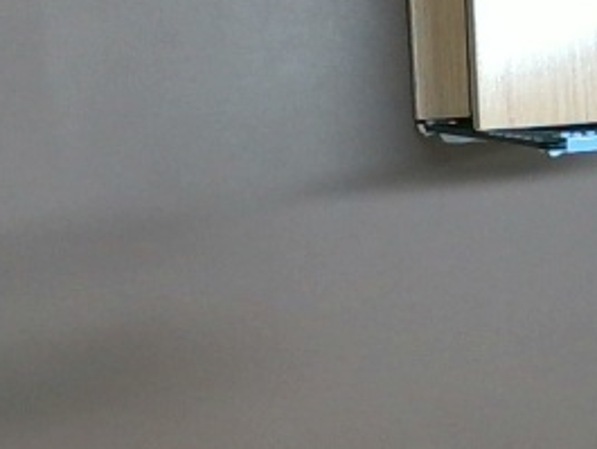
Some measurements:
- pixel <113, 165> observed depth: 61.1 cm
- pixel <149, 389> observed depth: 63.7 cm
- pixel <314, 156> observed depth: 62.2 cm
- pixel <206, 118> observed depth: 61.1 cm
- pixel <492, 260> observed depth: 64.5 cm
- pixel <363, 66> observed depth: 61.6 cm
